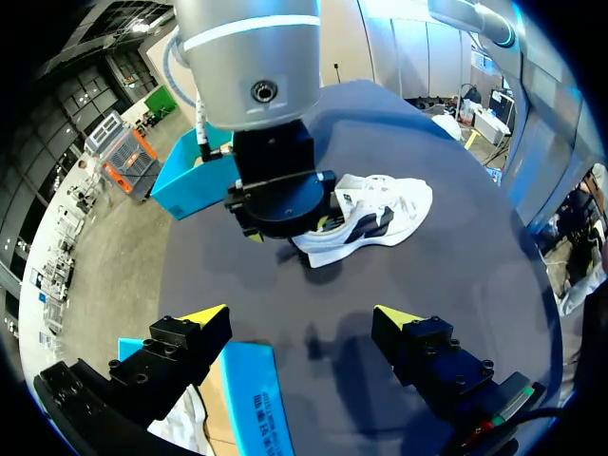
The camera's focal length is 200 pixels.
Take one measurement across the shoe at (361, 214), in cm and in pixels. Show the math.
Physical span ≈ 12.6 cm
Opposite edges: (350, 174), (370, 244)
Span in pixels = √((370 - 350)² + (244 - 174)²) = 73 px
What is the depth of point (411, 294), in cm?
29.5
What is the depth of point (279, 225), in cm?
15.7
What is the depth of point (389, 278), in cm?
32.1
